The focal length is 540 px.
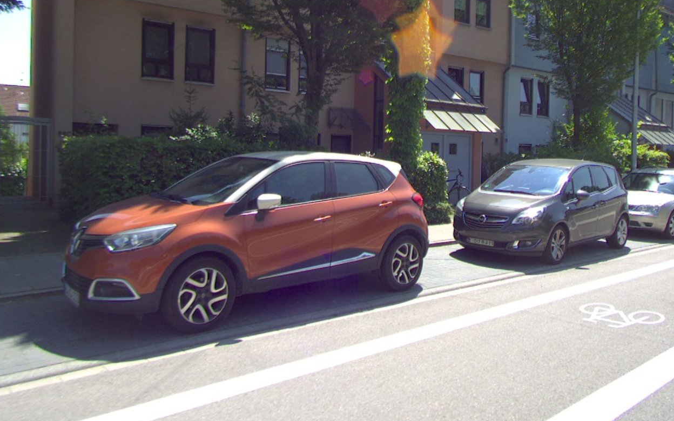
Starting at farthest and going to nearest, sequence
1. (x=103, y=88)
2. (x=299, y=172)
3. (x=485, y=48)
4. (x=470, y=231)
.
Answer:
(x=485, y=48), (x=103, y=88), (x=470, y=231), (x=299, y=172)

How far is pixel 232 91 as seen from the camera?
49.4ft

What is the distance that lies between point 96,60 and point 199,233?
10423 mm

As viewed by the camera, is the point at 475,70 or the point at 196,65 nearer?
the point at 196,65

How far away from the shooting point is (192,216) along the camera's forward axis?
15.6 ft

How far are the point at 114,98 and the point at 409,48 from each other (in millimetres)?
7496

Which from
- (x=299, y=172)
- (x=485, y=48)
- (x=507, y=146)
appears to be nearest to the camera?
(x=299, y=172)

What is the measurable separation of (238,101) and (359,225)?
33.5ft

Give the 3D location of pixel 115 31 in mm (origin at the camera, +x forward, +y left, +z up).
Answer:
(13276, 5597, 4363)

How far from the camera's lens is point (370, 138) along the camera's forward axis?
16.7 metres

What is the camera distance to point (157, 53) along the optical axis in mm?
14220

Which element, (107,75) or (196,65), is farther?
(196,65)

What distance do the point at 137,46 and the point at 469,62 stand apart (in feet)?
39.5

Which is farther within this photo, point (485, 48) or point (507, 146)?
point (507, 146)

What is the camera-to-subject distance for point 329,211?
5.61 metres

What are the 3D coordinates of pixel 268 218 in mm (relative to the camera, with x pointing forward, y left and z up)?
(5169, 655, -67)

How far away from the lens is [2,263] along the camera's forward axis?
687cm

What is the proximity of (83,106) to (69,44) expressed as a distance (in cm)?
145

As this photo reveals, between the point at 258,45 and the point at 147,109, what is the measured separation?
3.69 meters

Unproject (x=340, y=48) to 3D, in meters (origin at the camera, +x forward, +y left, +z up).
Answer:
(10.87, -0.07, 3.24)

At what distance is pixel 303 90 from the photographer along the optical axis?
11.3m

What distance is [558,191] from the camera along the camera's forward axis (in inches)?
333

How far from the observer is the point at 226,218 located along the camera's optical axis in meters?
4.92
